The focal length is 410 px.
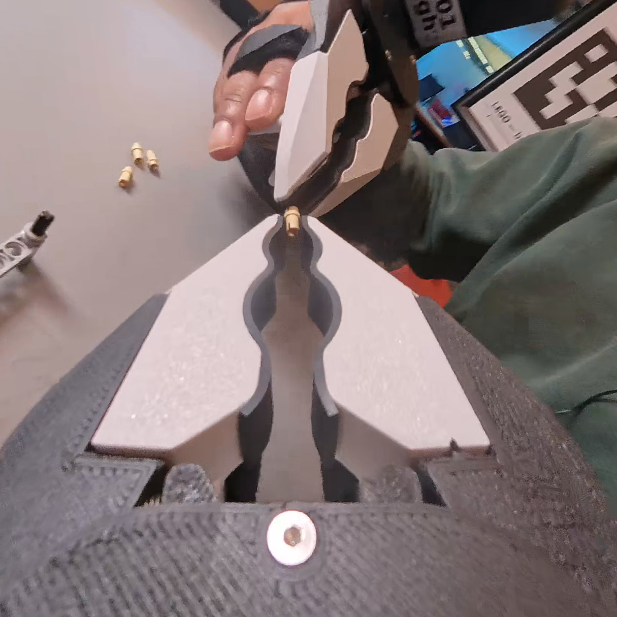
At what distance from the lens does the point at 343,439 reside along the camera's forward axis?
7.4 centimetres

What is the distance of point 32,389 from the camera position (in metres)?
0.127

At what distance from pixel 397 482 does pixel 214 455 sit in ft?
0.096

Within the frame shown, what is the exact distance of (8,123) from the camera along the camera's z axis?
0.543 feet

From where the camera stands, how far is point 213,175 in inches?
10.67

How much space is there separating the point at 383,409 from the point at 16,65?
0.238m

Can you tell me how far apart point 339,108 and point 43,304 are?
0.440 feet

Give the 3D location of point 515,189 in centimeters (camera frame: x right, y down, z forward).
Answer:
(20.3, -12.0, 39.7)

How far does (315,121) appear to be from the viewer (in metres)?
0.149

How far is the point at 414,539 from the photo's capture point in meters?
0.055

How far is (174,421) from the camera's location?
7.0 centimetres

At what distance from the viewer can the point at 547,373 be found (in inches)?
11.94

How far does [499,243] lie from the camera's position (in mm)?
382

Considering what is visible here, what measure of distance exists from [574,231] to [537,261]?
0.036 metres

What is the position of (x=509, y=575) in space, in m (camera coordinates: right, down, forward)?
(0.023, 0.030, 0.052)

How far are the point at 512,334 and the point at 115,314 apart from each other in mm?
291

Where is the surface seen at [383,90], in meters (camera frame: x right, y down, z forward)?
(0.039, -0.116, 0.204)
